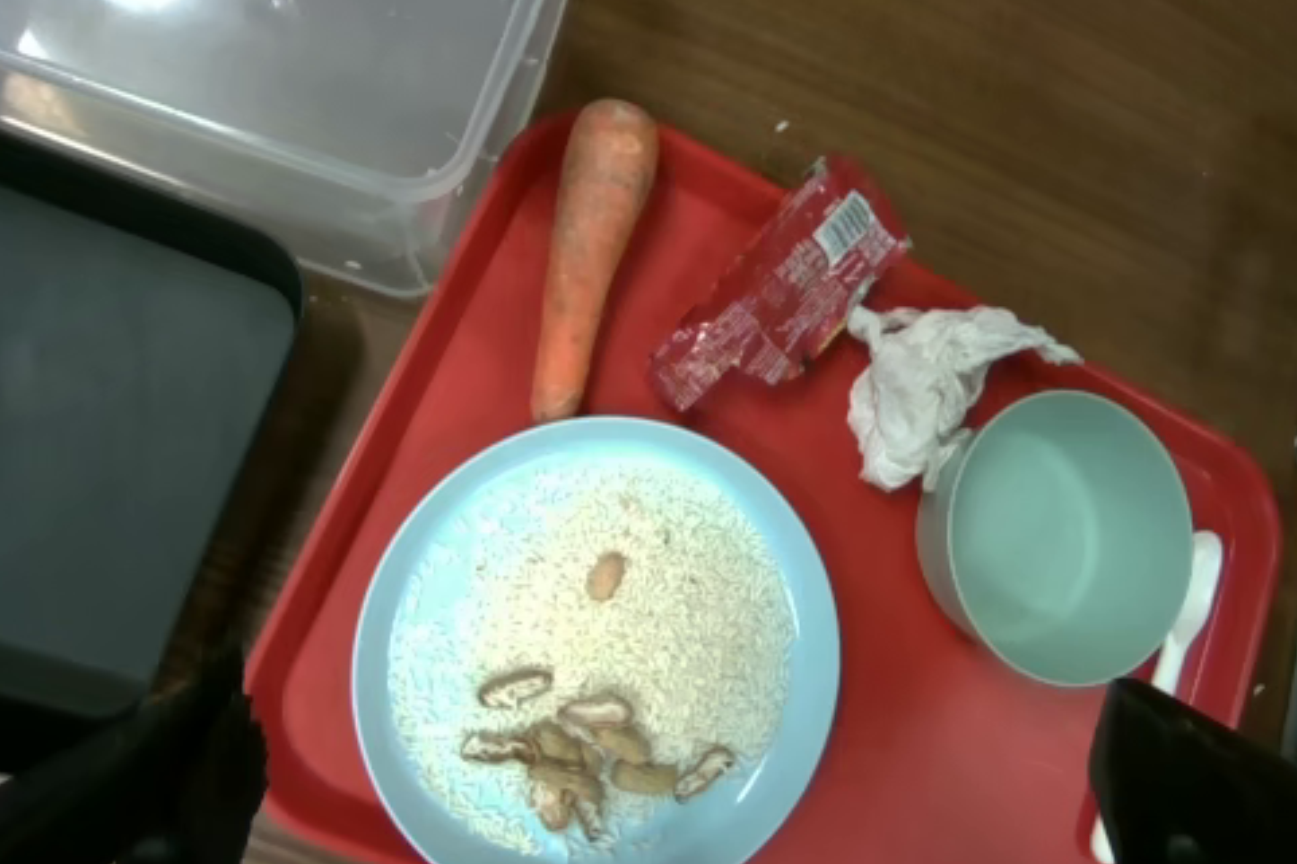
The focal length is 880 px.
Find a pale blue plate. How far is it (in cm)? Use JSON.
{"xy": [719, 827], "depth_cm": 34.0}
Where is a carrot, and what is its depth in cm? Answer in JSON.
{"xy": [612, 141], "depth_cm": 33.0}
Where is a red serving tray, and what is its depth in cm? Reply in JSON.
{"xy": [948, 806], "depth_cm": 37.7}
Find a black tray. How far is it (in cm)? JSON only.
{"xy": [57, 316], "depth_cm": 30.9}
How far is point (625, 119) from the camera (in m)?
0.33
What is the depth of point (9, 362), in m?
0.30
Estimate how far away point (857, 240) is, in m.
0.37
